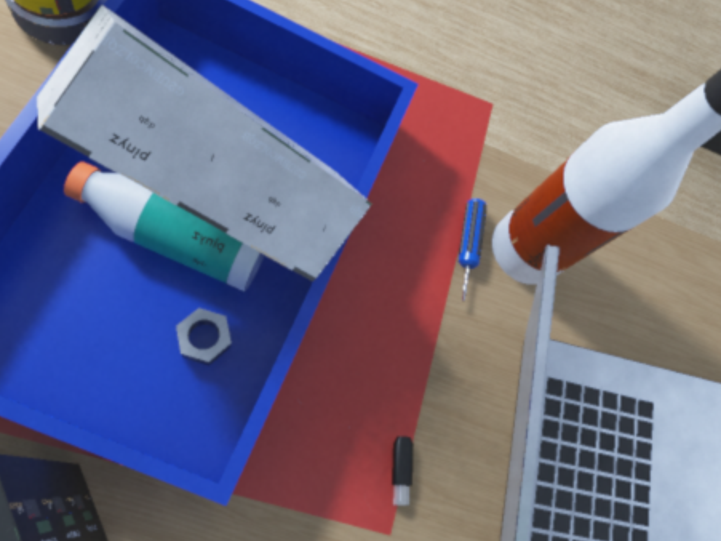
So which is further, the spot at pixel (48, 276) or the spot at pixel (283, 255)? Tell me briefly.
The spot at pixel (48, 276) lies farther out.
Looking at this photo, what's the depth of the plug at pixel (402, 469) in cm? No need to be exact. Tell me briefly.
About 55 cm.
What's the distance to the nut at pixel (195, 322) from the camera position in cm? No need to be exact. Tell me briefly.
Estimated at 54 cm.
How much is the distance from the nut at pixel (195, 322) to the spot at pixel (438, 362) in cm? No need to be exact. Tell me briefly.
Around 21 cm, point to point.
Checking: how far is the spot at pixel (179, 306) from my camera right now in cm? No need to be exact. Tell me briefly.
It's about 56 cm away.
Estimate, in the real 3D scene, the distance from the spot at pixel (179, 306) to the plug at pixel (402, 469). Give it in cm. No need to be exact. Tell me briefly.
Best guess: 23 cm.
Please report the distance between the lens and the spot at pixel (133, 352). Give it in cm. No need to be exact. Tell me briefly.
Roughly 54 cm from the viewpoint.
